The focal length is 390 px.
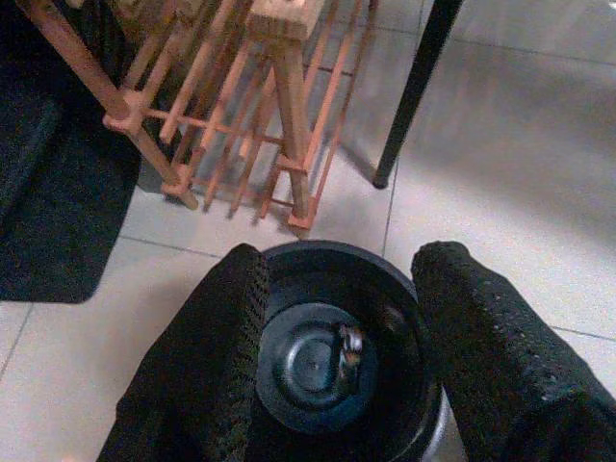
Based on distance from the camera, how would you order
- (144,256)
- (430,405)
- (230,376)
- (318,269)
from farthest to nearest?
(144,256) > (318,269) > (430,405) > (230,376)

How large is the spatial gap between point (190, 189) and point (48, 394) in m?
0.372

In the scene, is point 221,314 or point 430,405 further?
point 430,405

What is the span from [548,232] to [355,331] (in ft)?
1.223

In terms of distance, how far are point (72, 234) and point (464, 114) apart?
0.679 meters

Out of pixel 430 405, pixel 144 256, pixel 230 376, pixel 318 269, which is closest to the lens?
pixel 230 376

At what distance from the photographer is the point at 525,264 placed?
63.0 centimetres

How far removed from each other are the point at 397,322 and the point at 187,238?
1.198 ft

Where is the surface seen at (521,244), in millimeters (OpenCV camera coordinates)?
(342, 25, 642)

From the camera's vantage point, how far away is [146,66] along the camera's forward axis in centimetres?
43.8

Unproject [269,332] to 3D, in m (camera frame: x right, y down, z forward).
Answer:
(-0.065, 0.152, 0.577)

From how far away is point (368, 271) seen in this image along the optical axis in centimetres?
44.5

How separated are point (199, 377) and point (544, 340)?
5.6 cm

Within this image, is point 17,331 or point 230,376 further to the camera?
point 17,331

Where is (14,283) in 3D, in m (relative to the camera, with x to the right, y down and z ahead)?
(-0.378, 0.068, 0.486)

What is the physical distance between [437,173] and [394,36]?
11.97 inches

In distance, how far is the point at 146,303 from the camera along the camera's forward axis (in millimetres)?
607

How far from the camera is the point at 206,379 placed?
6.1 cm

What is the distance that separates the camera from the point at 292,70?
0.941 feet

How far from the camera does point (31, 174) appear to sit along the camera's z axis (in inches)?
17.21

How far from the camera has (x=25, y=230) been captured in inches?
17.75

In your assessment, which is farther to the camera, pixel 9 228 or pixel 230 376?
pixel 9 228

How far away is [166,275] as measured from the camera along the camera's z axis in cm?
62.2
